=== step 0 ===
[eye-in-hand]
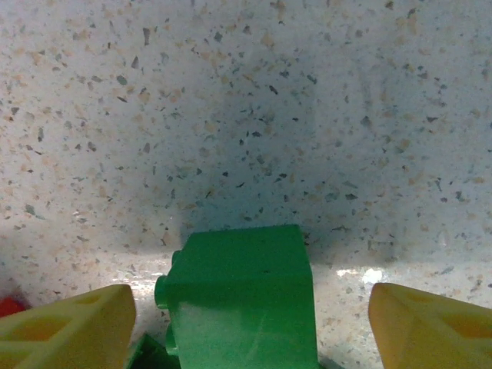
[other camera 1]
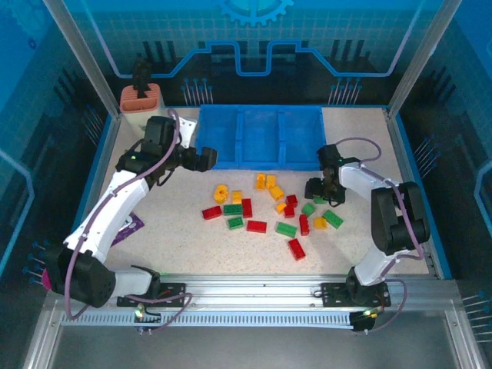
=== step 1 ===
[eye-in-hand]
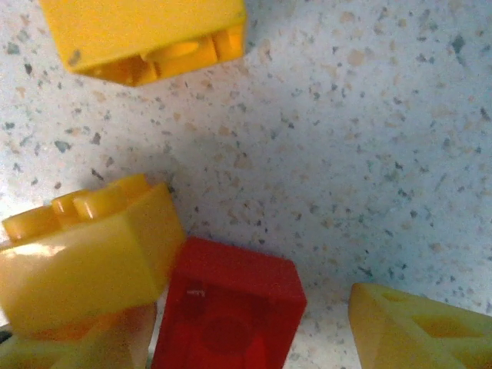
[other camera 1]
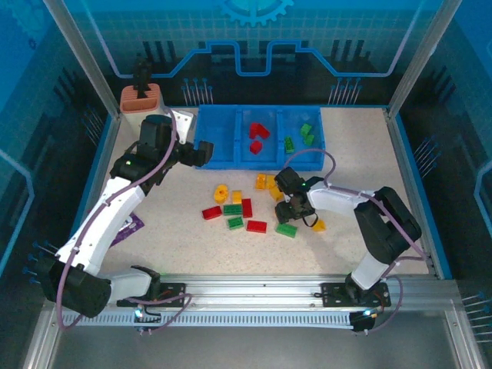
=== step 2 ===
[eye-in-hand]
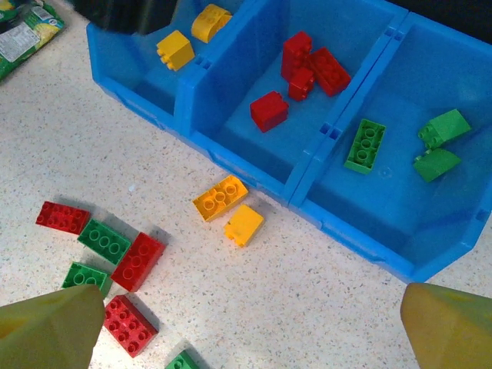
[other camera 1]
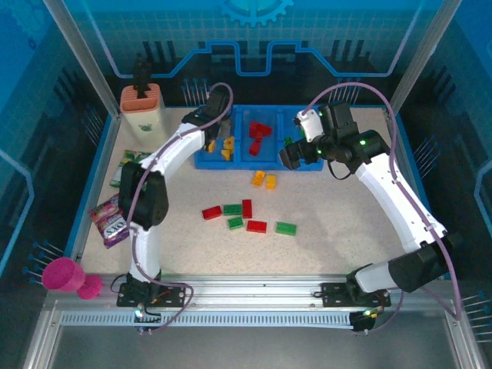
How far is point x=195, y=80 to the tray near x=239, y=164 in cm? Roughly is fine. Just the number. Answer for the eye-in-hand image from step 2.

10

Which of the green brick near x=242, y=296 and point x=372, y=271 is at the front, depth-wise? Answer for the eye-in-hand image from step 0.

green brick near x=242, y=296

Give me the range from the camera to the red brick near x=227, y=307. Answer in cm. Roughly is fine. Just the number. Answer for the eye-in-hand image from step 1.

7

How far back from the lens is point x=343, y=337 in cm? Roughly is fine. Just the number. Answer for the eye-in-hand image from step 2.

33

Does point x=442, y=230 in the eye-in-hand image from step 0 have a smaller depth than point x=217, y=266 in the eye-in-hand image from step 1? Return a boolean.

false

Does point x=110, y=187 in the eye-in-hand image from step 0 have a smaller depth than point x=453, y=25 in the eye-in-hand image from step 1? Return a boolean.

false

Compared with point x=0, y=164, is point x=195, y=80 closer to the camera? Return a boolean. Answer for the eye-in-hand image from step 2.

true

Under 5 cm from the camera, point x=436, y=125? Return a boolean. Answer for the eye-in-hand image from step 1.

false

